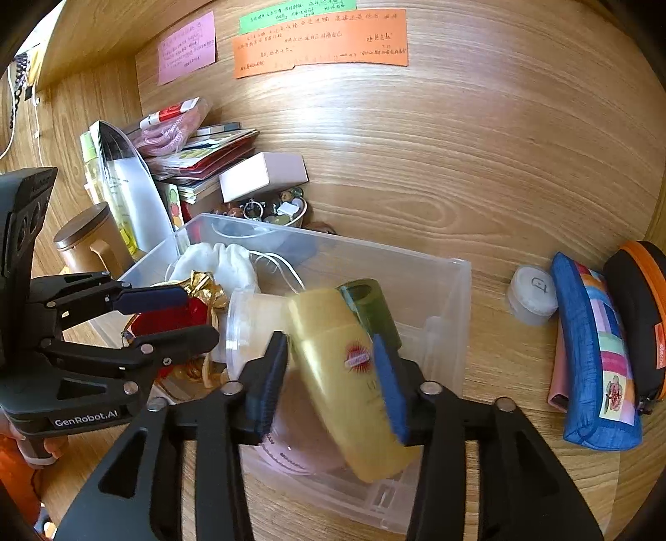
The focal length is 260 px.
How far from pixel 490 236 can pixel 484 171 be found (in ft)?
0.238

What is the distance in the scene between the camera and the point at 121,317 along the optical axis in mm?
231

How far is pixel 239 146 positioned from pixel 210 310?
0.201m

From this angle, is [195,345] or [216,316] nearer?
[195,345]

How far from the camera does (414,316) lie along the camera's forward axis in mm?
204

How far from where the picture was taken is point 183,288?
0.171 meters

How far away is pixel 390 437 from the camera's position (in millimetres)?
98

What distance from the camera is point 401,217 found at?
0.272 metres

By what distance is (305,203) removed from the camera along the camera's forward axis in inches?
11.12

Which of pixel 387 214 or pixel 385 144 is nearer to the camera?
pixel 385 144

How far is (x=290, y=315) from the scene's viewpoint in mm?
130

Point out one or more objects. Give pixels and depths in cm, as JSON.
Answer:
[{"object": "yellow bottle", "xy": [346, 374], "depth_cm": 11.3}]

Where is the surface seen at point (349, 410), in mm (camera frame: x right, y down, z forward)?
(9, 60, 105)

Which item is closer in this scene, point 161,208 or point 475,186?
point 475,186

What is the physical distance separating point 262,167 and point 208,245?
0.293ft

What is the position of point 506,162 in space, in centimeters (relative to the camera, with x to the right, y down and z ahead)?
(16.8, -10.8, 18.2)

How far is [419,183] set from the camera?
0.784 ft

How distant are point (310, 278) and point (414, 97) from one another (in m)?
0.196
